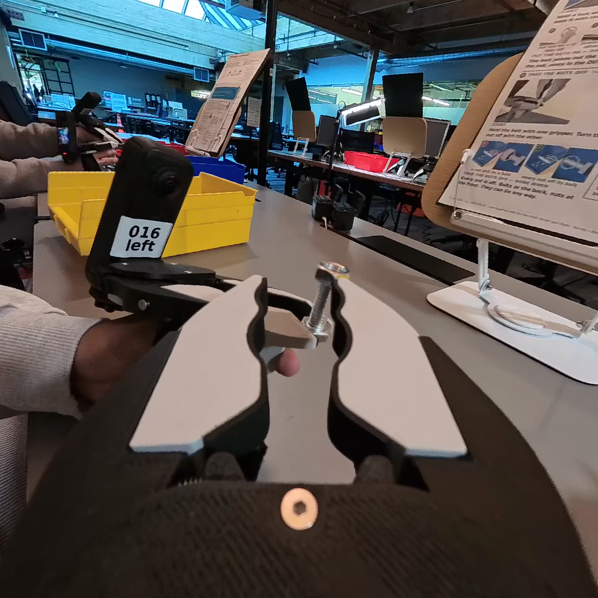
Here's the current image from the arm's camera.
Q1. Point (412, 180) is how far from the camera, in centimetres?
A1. ~211.5 centimetres

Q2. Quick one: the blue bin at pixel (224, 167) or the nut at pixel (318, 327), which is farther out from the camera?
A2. the blue bin

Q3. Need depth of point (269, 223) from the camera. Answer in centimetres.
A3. ~76.3 centimetres

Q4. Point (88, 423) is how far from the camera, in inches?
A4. ~2.7 inches

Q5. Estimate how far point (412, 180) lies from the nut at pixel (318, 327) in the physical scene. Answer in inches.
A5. ~89.2 inches

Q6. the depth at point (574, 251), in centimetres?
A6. ~30.5 centimetres

